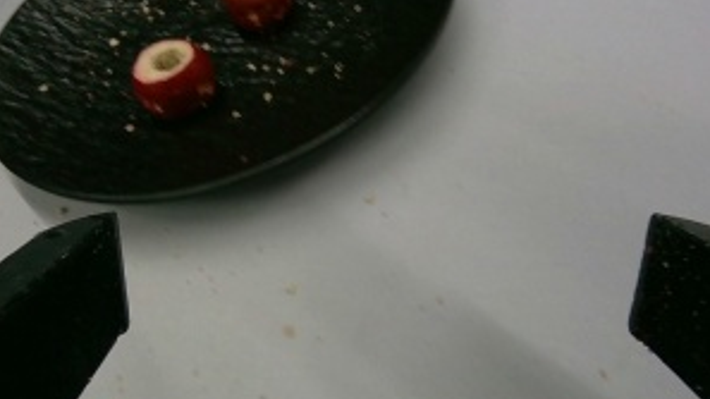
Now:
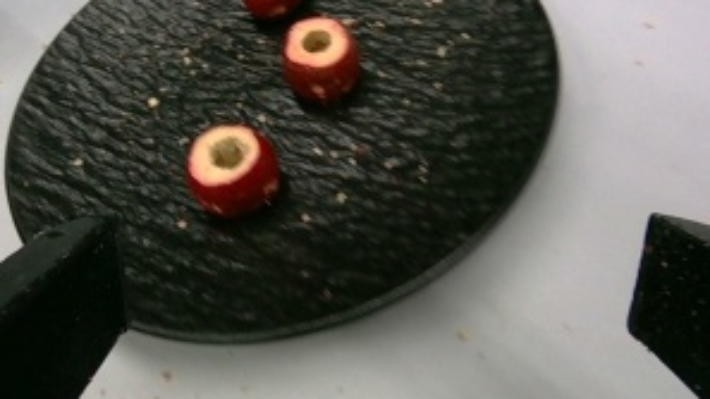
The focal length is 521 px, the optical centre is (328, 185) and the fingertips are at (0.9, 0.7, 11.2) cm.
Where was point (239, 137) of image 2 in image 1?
[178, 48]
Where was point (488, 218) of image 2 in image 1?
[386, 90]
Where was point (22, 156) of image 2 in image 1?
out of view
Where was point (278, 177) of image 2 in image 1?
[214, 85]
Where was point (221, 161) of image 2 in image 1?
[161, 67]
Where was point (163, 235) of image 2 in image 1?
[112, 137]
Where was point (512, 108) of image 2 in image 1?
[416, 15]
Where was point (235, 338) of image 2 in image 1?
[161, 196]
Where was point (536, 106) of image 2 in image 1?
[435, 8]
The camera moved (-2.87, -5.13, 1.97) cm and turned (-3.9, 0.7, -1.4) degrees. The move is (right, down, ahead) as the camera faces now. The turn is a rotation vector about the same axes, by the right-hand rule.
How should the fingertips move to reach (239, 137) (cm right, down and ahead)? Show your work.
Match in image 1: (178, 48)
Lens distortion: small
Corrected for the turn = (178, 48) rotated by (3.9, -0.7, 1.4) degrees = (172, 5)
Disparity in y = 5 - 137 = -132 px
Pixels from centre = 5 - 185 = -180 px
Depth = (focal length · move down - pixels from centre · move ahead) / disparity = (521 · (-5.13) - (-180) · 1.97) / (-132) = (-2672.73 - (-354.6)) / (-132) = -2318.13 / (-132) = 17.6 cm
Right of the camera = (x - centre x) · depth / focal length = (239 - 328) · 17.6 / 521 = -3.0 cm
Down from the camera = (y - centre y) · depth / focal length = (137 - 185) · 17.6 / 521 = -1.6 cm
Offset = (right, down, depth) - fingertips = (-3.0, -1.6, 17.6) - (0.9, 0.7, 11.2) = (-3.9, -2.3, 6.4) cm
Between the fingers? no
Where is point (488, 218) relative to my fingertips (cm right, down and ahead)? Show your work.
Match in image 1: (386, 90)
Lens distortion: small
Corrected for the turn = (386, 90) rotated by (3.9, -0.7, 1.4) degrees = (383, 54)
Disparity in y = 54 - 218 = -164 px
Pixels from centre = 54 - 185 = -131 px
Depth = (focal length · move down - pixels from centre · move ahead) / disparity = (521 · (-5.13) - (-131) · 1.97) / (-164) = (-2672.73 - (-258.07)) / (-164) = -2414.66 / (-164) = 14.7 cm
Right of the camera = (x - centre x) · depth / focal length = (488 - 328) · 14.7 / 521 = 4.5 cm
Down from the camera = (y - centre y) · depth / focal length = (218 - 185) · 14.7 / 521 = 0.9 cm
Offset = (right, down, depth) - fingertips = (4.5, 0.9, 14.7) - (0.9, 0.7, 11.2) = (3.6, 0.2, 3.5) cm
Between the fingers? no
